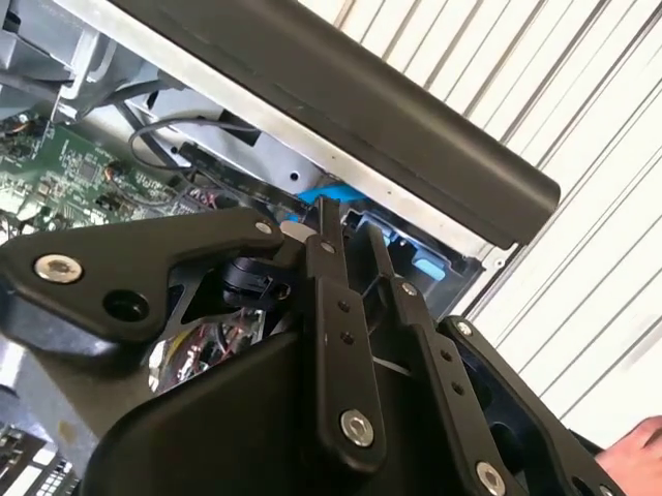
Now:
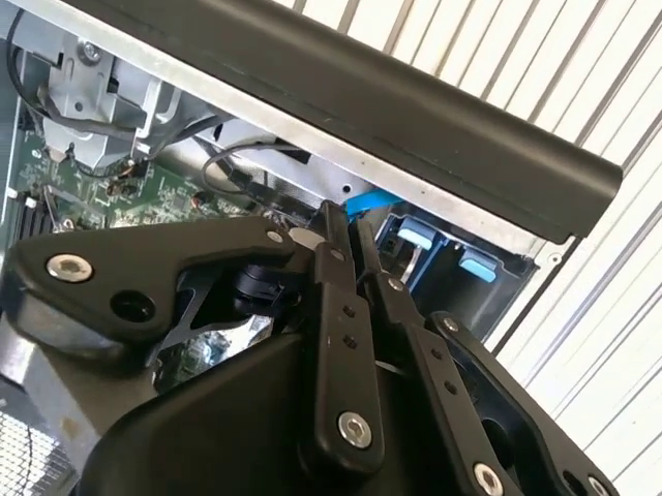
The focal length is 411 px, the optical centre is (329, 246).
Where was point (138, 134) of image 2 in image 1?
[62, 94]
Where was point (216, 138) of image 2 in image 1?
[150, 107]
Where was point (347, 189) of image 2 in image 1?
[294, 177]
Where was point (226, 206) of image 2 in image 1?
[145, 180]
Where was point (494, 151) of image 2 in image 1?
[460, 159]
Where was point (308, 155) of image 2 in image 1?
[256, 137]
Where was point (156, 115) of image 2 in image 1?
[88, 73]
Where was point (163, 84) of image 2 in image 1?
[100, 37]
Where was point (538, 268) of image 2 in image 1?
[484, 270]
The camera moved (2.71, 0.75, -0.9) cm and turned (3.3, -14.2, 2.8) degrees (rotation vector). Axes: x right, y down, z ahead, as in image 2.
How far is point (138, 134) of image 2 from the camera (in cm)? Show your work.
In image 1: (62, 94)
Lens distortion: small
With the camera's turn undone = (62, 94) rotated by (-3.3, 14.2, -2.8) degrees = (187, 145)
Disparity in x = 187 - 138 = 49 px
Pixels from centre = 187 - 329 = -142 px
Depth = (focal length · move right - pixels from centre · move ahead) / disparity = (411 · 2.71 - (-142) · (-0.9)) / 49 = (1113.81 - 127.8) / 49 = 986.01 / 49 = 20.1 cm
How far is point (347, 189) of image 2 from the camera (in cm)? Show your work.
In image 1: (294, 177)
Lens distortion: small
With the camera's turn undone = (294, 177) rotated by (-3.3, 14.2, -2.8) degrees = (394, 200)
Disparity in x = 394 - 347 = 47 px
Pixels from centre = 394 - 329 = 65 px
Depth = (focal length · move right - pixels from centre · move ahead) / disparity = (411 · 2.71 - 65 · (-0.9)) / 47 = (1113.81 - (-58.5)) / 47 = 1172.31 / 47 = 24.9 cm
